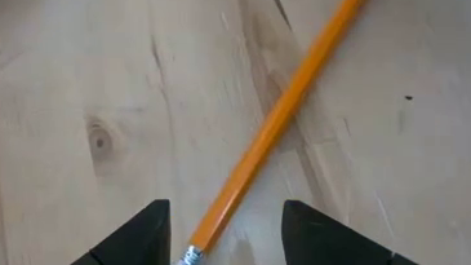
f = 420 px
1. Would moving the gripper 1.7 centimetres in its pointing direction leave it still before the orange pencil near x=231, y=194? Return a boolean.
true
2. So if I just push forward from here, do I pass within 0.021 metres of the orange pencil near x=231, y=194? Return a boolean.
true
